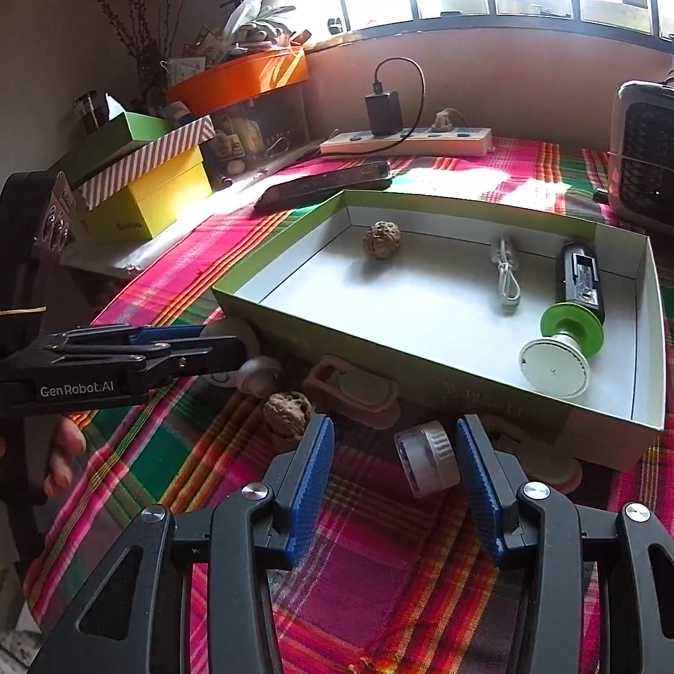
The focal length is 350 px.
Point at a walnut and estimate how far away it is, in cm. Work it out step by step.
Pixel: (381, 241)
Edge pixels: (382, 221), (382, 260)
Span in the image = 260 - 221 = 39 px
Actual span ~ 2.8 cm
Distance from the camera = focal length * actual span / span in the image = 350 * 2.8 / 39 = 25.1 cm
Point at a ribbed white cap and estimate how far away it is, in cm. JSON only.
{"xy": [428, 458], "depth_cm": 11.9}
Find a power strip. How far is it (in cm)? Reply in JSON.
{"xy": [405, 143], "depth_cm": 43.7}
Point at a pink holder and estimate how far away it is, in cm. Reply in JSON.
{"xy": [354, 389], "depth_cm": 14.8}
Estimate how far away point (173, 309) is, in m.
0.263
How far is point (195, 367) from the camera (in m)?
0.154
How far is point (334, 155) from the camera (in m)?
0.487
